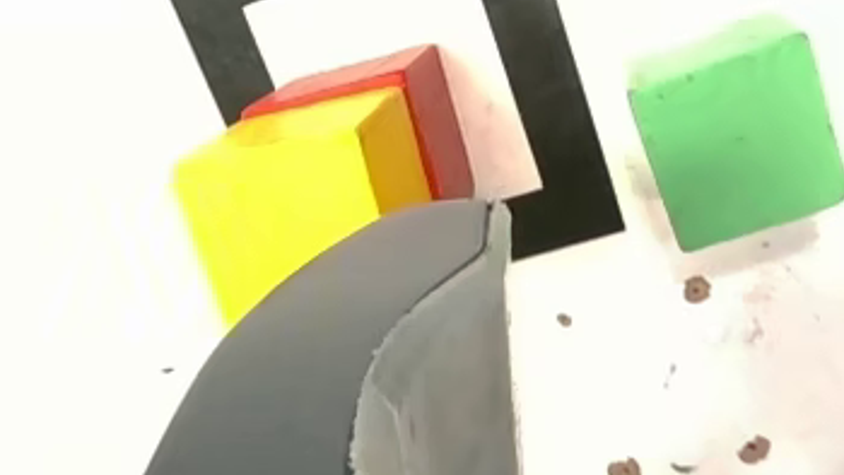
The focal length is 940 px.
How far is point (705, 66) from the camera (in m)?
0.20
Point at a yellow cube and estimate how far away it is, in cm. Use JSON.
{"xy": [273, 191], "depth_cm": 18.1}
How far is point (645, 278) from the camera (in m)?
0.27
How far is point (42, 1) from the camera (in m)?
0.25
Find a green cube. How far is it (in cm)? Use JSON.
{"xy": [729, 107], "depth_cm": 20.3}
